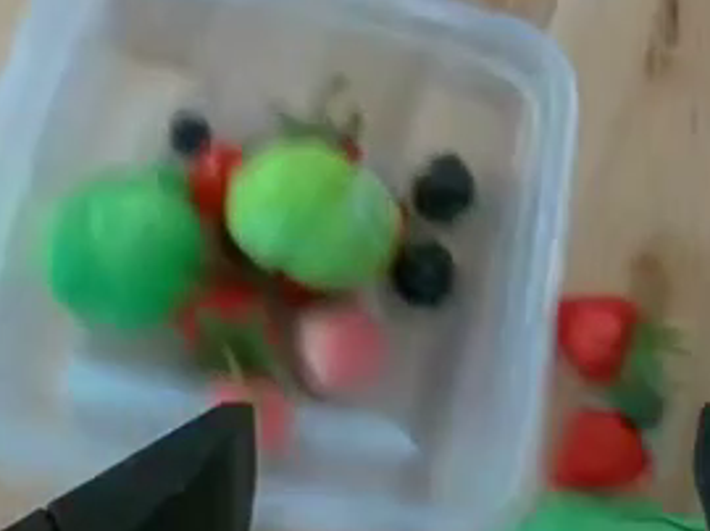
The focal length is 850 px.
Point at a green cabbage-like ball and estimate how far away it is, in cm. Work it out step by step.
Pixel: (314, 208)
Edge pixels: (232, 180), (392, 247)
Apparent size = √((392 − 232)² + (247 − 180)²) = 173 px
True size ≈ 5.7 cm
Distance from the camera = focal length × true size / apparent size = 850 × 5.7 / 173 = 28.0 cm
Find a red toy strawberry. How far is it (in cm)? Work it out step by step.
Pixel: (600, 461)
Edge pixels: (556, 449), (645, 449)
Apparent size = 645 − 556 = 89 px
True size ≈ 3.1 cm
Distance from the camera = focal length × true size / apparent size = 850 × 3.1 / 89 = 29.6 cm
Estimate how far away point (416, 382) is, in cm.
31.2
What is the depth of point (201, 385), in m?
0.292
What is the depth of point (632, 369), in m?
0.307
